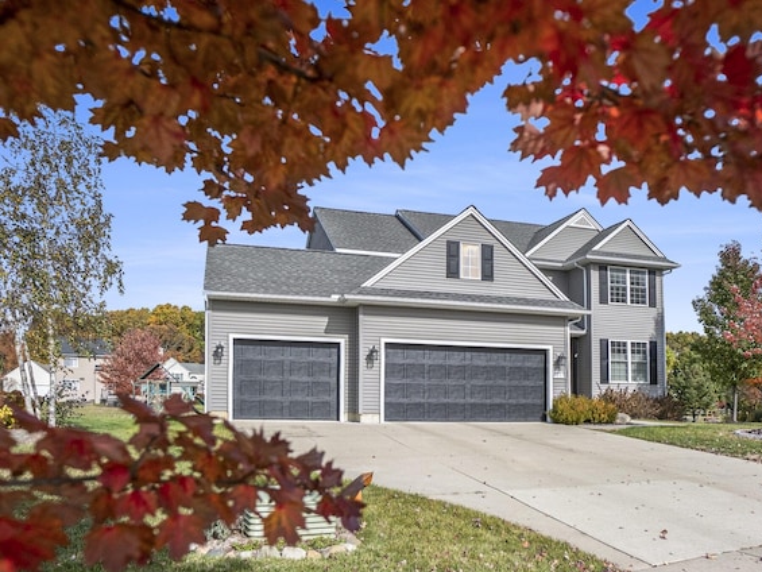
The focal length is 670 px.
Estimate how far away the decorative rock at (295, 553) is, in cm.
538.3
